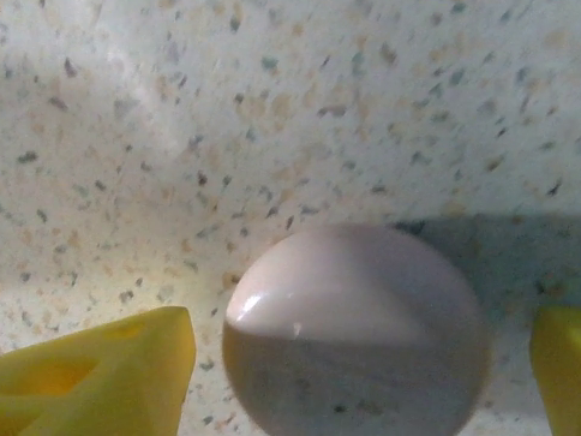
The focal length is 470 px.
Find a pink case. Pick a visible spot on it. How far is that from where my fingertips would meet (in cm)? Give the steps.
Where the fingertips would meet: pixel (360, 327), depth: about 9.3 cm
Pink case: pixel (358, 322), depth: about 7.7 cm
Ahead = object depth - fingertip depth = 7.7 - 9.3 = -1.6 cm
Right of the fingertips: about -0.1 cm
Down from the fingertips: about -0.7 cm
Distance = sqrt(ahead^2 + right^2 + down^2) = sqrt((-1.6)^2 + (-0.1)^2 + (-0.7)^2) = 1.7 cm
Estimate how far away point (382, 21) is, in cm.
7.9
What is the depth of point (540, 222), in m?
0.09
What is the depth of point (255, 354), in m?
0.08
